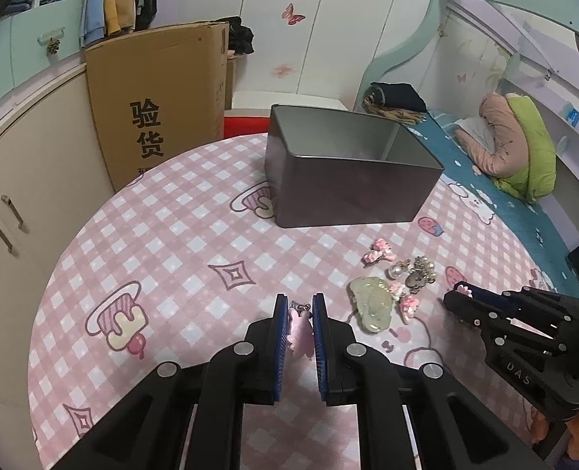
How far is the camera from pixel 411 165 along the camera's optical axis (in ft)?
0.568

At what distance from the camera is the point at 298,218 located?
0.652 ft

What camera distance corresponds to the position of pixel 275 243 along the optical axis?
0.193 m

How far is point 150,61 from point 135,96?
0.425ft

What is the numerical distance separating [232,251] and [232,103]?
1177 mm

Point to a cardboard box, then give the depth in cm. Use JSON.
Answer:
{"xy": [159, 102], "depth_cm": 62.3}

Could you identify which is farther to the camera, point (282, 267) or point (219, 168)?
point (219, 168)

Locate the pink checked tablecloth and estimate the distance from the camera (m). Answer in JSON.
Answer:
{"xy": [172, 251], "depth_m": 0.174}

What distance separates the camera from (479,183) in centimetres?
97.0

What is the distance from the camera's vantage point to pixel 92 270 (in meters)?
0.149

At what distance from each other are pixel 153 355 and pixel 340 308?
128mm

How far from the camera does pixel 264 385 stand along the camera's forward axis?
0.065m

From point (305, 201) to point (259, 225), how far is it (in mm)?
44

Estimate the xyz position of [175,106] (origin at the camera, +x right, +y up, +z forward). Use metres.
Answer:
(-0.360, 0.399, 0.649)

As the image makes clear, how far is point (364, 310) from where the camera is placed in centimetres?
15.6

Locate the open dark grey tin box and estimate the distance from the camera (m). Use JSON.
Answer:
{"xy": [353, 194], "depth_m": 0.189}

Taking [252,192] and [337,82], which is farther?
[337,82]

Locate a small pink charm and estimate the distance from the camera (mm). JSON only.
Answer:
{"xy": [301, 331], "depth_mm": 119}

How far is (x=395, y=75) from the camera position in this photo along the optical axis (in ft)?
4.091

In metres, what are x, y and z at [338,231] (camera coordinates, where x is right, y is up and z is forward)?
(0.041, 0.003, 0.210)
